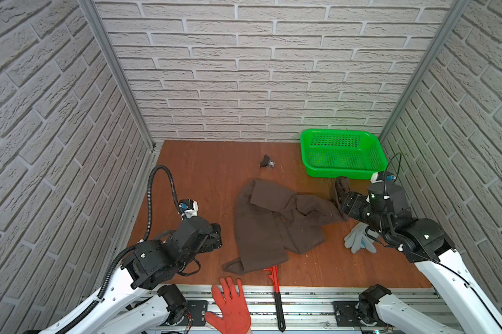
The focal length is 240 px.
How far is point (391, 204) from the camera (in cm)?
49.2
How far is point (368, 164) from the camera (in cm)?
116.2
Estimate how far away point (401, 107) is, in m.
1.071
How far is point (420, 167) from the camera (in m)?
0.966
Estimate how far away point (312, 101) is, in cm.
110.0
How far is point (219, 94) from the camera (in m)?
1.059
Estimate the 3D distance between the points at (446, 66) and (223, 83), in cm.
83.5
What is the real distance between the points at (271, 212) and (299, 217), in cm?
11.6
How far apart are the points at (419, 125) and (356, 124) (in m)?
0.278
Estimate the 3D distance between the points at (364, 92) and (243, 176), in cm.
66.5
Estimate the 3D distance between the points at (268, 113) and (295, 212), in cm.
49.9
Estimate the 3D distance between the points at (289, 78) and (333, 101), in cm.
24.5
